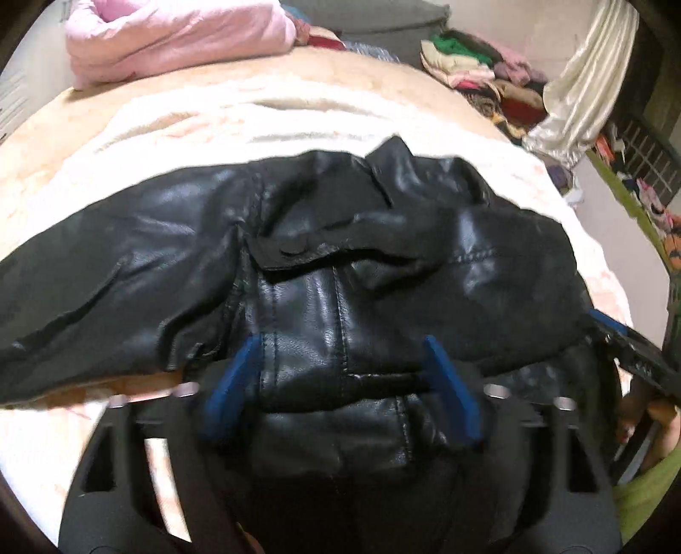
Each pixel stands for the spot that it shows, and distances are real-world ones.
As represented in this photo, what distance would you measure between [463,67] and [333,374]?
1.705 metres

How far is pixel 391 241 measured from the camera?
16.8 centimetres

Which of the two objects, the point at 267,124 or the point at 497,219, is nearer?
the point at 497,219

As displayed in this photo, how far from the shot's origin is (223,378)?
0.260 feet

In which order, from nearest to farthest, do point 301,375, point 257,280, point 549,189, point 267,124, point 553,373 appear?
1. point 301,375
2. point 257,280
3. point 553,373
4. point 267,124
5. point 549,189

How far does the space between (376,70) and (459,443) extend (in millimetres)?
1176

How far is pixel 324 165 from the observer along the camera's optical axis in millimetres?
233

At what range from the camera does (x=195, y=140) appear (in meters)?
0.241

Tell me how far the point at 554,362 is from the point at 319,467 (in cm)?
22.9

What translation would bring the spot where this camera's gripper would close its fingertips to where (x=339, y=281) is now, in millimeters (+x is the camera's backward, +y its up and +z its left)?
(-11, 31, 0)

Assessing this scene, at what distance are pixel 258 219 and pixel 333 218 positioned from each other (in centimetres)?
6.0

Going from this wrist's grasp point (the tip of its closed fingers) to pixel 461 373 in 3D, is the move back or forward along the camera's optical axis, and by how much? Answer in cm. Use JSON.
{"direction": "back", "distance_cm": 4.7}

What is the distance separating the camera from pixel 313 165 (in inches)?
8.76

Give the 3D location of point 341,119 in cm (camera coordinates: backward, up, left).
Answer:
(-34.9, 23.2, -0.2)

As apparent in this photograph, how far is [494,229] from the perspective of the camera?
220 millimetres

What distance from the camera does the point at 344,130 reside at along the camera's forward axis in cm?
32.1

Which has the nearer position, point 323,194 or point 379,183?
point 323,194

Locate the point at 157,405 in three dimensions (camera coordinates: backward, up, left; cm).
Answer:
(-6.1, -4.2, 5.8)

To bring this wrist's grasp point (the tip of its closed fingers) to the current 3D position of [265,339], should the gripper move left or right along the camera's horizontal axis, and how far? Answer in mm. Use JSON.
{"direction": "left", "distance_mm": 35}

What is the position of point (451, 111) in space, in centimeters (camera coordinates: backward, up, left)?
(-66.7, 51.6, -35.6)

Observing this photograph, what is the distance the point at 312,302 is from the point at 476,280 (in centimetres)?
13.5

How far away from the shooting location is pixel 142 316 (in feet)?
0.345

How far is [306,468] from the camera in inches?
3.89

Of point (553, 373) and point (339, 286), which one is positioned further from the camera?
point (553, 373)

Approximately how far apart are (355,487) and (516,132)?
1.902m

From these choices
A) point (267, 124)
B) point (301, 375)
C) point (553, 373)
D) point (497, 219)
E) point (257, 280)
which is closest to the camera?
point (301, 375)

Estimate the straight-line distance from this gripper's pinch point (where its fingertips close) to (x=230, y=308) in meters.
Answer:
0.061
